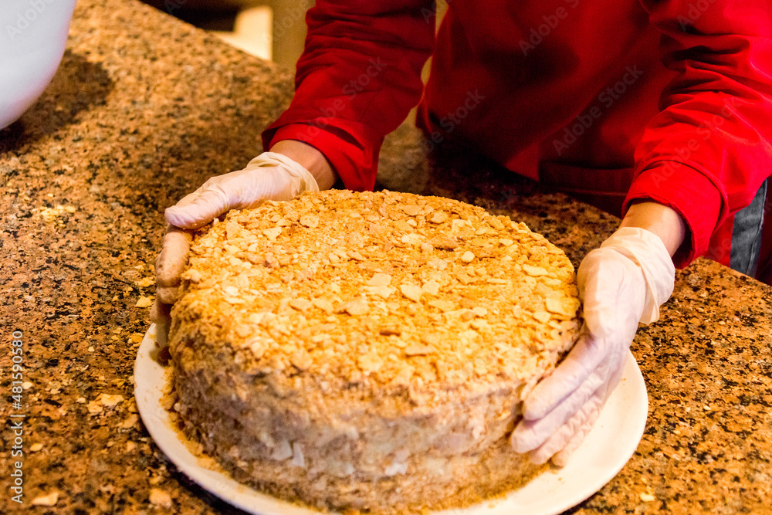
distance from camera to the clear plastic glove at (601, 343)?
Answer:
around 614 mm
